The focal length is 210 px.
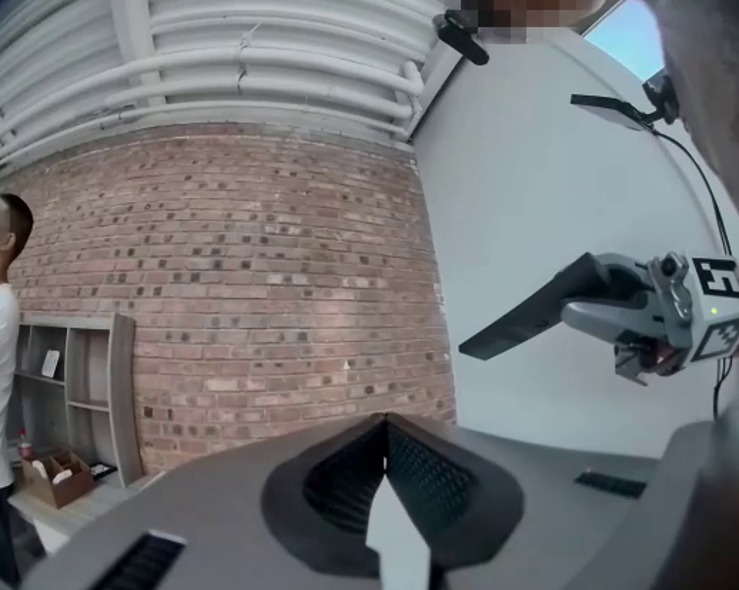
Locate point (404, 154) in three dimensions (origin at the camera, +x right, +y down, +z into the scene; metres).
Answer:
(0.238, -1.002, 1.380)

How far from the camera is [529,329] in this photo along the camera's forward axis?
7.22 inches

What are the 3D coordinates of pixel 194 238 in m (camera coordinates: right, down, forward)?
(-0.755, -0.252, 0.786)

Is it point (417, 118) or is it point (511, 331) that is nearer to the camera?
point (511, 331)

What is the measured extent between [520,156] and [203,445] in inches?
64.33

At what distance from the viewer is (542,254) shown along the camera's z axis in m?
0.603

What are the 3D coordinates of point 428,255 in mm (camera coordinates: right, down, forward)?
(323, -218, 1151)

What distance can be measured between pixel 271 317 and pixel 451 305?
2.724 ft

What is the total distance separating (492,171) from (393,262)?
2.061 ft

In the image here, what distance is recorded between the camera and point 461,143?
981 millimetres

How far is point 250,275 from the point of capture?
2.705 feet

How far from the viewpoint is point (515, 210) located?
0.704 metres

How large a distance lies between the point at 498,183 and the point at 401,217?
537 mm

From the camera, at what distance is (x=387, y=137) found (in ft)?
4.547

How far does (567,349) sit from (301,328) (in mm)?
935

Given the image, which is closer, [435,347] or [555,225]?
[555,225]

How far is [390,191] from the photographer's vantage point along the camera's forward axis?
120.7 centimetres

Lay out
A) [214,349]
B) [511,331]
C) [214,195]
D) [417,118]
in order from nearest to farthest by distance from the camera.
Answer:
[511,331], [214,349], [214,195], [417,118]

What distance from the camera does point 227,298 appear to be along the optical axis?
770mm

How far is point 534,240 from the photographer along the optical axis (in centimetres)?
63.3

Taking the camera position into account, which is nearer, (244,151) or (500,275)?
(500,275)

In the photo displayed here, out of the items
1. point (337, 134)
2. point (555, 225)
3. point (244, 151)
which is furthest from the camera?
point (337, 134)

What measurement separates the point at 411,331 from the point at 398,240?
48.2 centimetres
